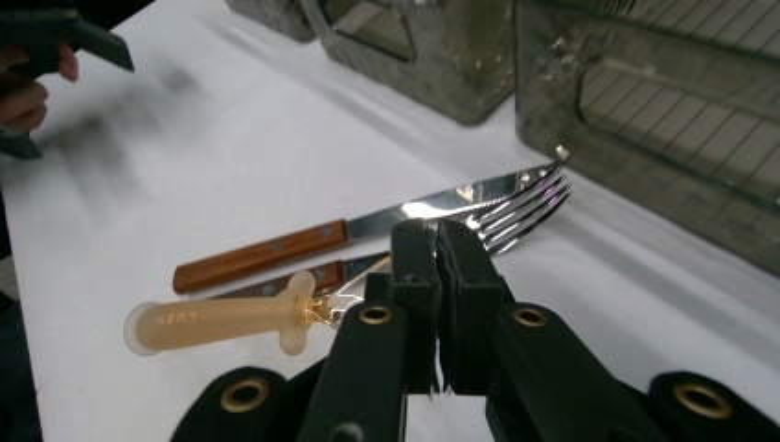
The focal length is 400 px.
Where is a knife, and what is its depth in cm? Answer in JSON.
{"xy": [457, 201], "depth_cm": 19.1}
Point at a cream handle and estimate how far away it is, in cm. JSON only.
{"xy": [183, 325], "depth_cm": 14.2}
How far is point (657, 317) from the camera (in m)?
0.141
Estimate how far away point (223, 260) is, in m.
0.206
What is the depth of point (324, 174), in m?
0.232
